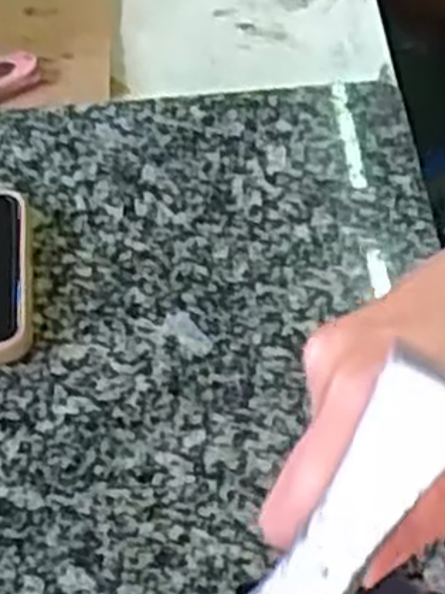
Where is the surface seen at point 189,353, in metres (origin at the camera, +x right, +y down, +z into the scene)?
(-0.013, 0.022, 0.384)

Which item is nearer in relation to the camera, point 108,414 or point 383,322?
point 383,322

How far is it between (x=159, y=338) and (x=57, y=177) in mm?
91

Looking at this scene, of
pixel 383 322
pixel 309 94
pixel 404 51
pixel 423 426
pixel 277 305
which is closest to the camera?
pixel 423 426

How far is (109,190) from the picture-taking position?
0.430 m

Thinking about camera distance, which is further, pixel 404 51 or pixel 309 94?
pixel 404 51

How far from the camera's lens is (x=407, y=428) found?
0.640ft

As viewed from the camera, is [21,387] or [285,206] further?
[285,206]

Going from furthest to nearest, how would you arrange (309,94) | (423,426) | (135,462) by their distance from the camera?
1. (309,94)
2. (135,462)
3. (423,426)

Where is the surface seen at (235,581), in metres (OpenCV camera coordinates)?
(0.005, 0.095, 0.331)

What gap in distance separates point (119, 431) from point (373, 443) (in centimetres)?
18.1

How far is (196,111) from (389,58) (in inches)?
4.03

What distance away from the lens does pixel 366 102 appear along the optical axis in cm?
45.6

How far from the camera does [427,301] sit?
10.75 inches

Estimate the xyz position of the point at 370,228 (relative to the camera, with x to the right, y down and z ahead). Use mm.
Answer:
(60, -27, 417)

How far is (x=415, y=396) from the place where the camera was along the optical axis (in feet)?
0.632

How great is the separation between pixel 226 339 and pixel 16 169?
12.2 centimetres

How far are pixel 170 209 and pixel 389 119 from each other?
0.104 m

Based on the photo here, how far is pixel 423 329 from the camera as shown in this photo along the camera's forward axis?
262mm

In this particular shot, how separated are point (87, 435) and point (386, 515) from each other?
0.183m

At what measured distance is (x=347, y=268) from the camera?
40.6cm

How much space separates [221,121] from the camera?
45.3 cm

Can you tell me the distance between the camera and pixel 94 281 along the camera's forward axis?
0.404 meters
